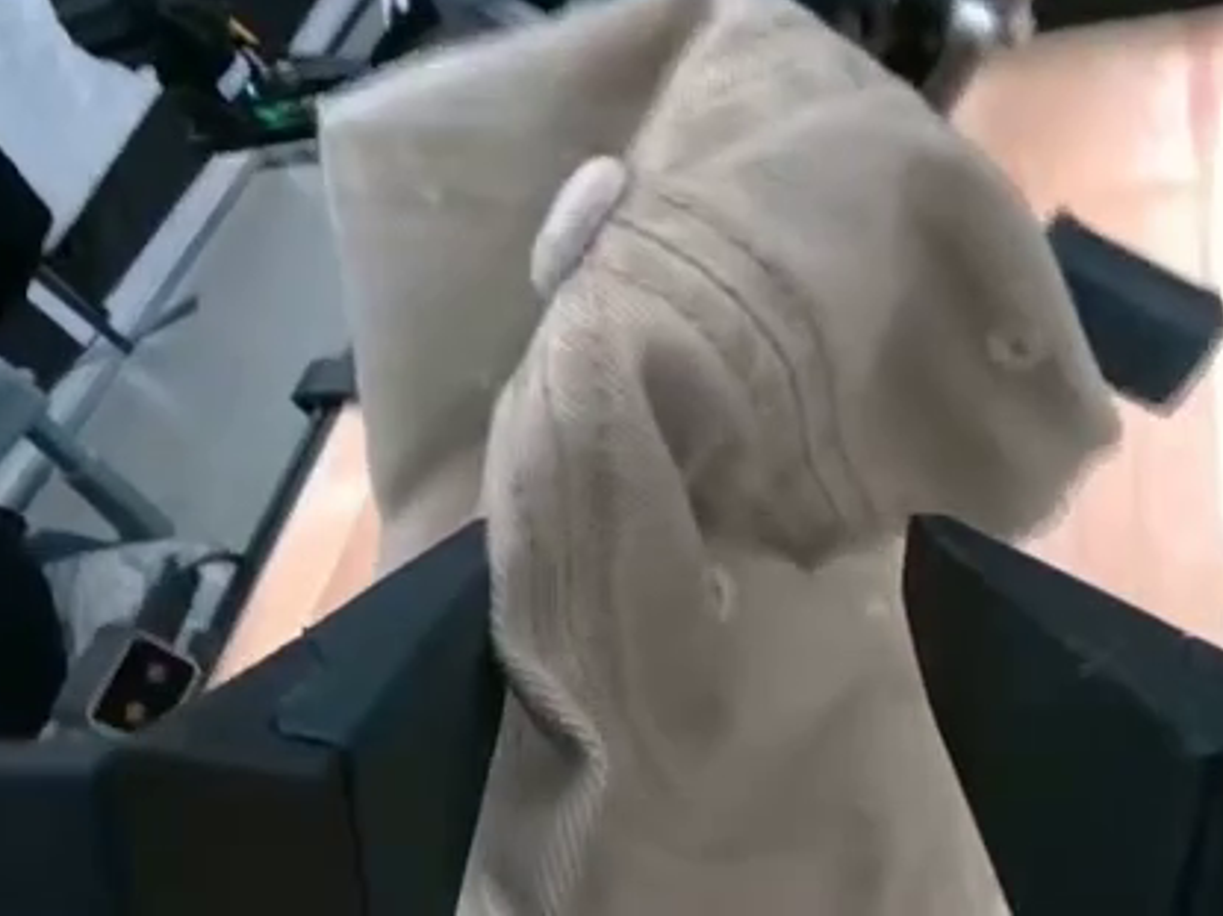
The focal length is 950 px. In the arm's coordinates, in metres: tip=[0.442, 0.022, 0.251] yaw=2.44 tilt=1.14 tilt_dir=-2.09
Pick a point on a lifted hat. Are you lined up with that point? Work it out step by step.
Lifted hat: at (694, 387)
Where the gripper would land if it went straight down: (704, 553)
Offset right in the image ≈ 0.006 m
Offset up in the image ≈ 0.007 m
Image right, in the arm's axes = (cos(yaw), sin(yaw)) = (cos(2.44), sin(2.44)) = (-0.764, 0.645)
Image up, in the arm's axes = (-sin(yaw), cos(yaw)) = (-0.645, -0.764)
Move = offset right * image right + offset up * image up = 0.006 * (-0.764, 0.645) + 0.007 * (-0.645, -0.764) = (-0.009, -0.001) m
Target = tip + move = (0.442, 0.022) + (-0.009, -0.001) = (0.433, 0.021) m
Distance to move = sqrt((-0.009)^2 + (-0.001)^2) = 0.009 m
Lined up (within 0.02 m)? 0.009 < 0.02, so yes
